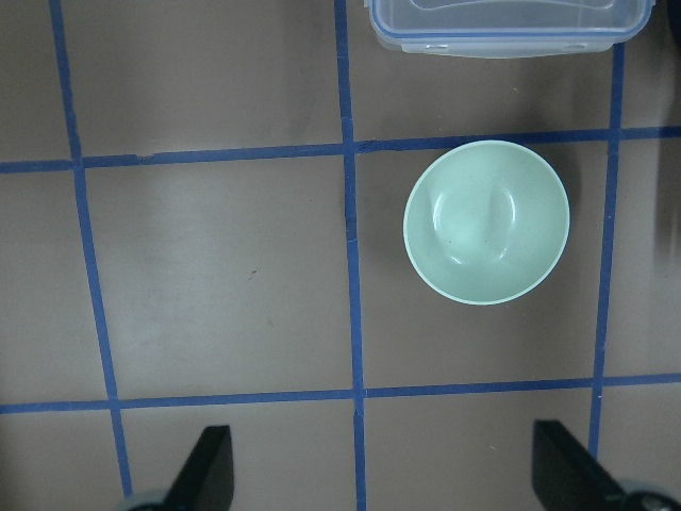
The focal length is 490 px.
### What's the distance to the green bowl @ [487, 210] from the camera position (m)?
approximately 0.448 m

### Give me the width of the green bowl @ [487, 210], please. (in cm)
approximately 13.3 cm

